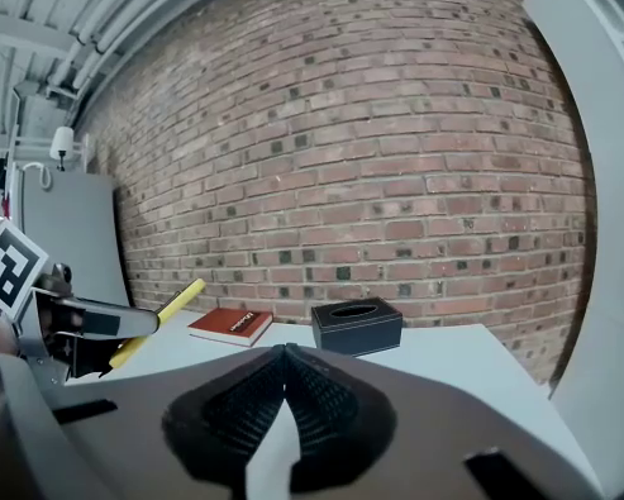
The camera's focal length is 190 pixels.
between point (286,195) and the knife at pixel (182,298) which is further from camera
point (286,195)
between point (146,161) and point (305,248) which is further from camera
point (146,161)
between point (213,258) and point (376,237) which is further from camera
point (213,258)
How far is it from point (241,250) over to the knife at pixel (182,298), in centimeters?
about 44.7 cm
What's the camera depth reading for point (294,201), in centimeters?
about 55.8 cm
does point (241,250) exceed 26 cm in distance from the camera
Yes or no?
yes
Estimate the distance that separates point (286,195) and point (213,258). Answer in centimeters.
about 36.4 cm
